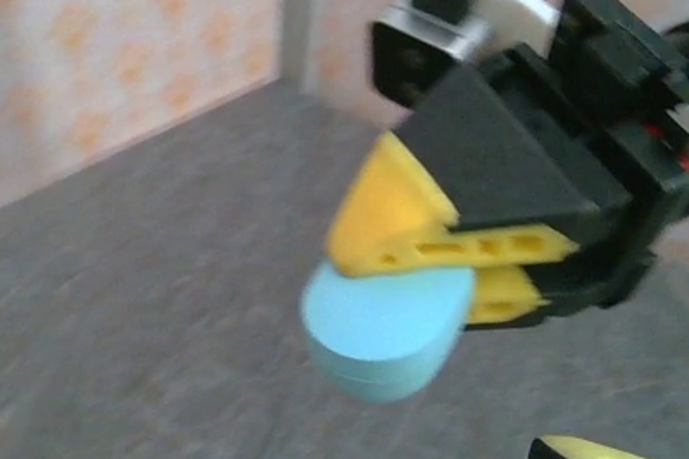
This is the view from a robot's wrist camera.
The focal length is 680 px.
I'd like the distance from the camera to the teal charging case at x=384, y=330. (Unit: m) It's 0.180 meters away.
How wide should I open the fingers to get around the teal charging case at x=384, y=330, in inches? Looks like 1.7 inches.
